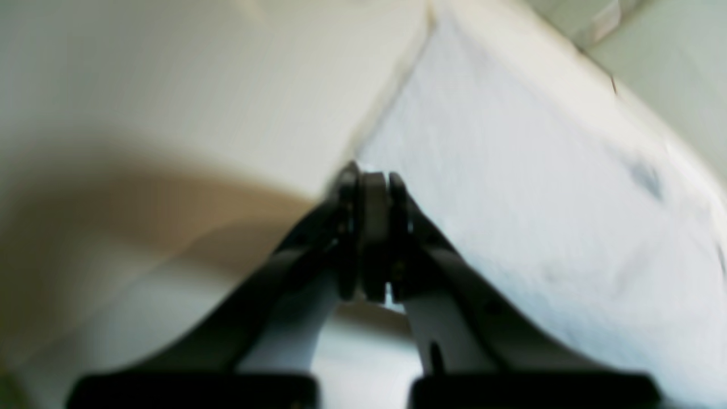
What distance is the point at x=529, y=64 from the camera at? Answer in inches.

16.4 in

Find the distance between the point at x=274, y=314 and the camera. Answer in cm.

6.2 cm

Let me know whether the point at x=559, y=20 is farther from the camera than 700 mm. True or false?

false

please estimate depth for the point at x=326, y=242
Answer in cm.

8.5 cm

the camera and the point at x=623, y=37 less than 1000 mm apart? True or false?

true

